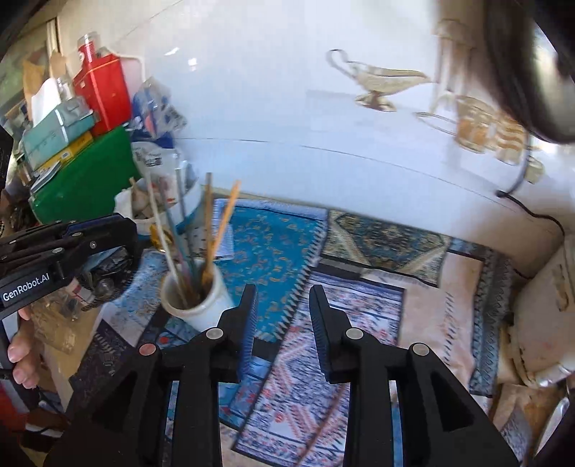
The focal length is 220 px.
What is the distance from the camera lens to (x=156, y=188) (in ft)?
1.21

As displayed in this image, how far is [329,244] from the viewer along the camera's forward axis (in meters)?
0.42

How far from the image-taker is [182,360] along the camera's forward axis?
65mm

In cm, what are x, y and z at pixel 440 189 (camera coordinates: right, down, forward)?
(25.1, -7.6, 27.6)

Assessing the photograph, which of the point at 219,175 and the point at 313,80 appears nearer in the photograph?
the point at 313,80

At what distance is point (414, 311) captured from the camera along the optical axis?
312mm

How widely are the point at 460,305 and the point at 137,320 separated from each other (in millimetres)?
613

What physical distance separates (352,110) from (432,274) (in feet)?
1.08

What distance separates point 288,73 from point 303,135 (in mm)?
103

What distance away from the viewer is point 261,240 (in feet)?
1.44

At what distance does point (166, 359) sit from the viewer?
0.07 m

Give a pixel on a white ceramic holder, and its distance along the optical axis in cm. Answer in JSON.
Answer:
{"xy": [201, 305], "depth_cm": 25.4}

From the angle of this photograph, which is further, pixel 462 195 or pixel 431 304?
pixel 431 304

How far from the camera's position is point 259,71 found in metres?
0.26

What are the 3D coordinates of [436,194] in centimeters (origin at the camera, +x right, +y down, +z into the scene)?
(25.0, -6.8, 28.7)

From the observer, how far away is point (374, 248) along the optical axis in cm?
40.0

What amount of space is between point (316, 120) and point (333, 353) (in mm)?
310

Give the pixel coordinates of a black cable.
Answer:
(532, 212)

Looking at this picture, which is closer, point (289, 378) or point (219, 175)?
point (289, 378)
